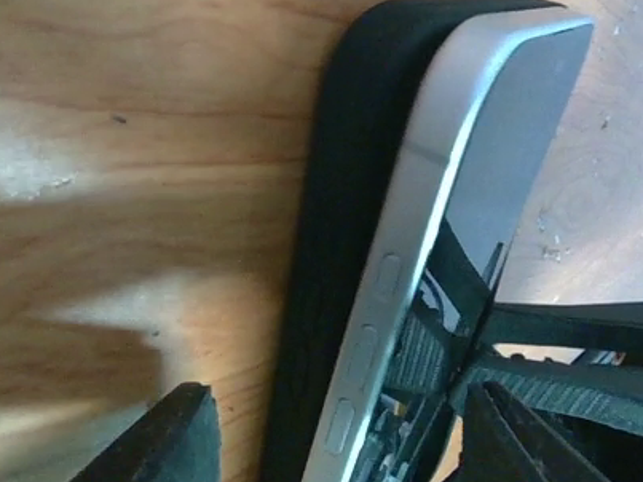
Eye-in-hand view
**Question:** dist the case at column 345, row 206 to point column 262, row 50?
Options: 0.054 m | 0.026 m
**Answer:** 0.026 m

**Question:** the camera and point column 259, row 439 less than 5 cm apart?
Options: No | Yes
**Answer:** No

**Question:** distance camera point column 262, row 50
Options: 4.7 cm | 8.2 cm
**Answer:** 8.2 cm

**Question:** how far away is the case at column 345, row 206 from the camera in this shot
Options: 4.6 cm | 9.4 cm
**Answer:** 9.4 cm

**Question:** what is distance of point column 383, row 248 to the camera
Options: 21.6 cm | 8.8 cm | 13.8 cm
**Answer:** 8.8 cm

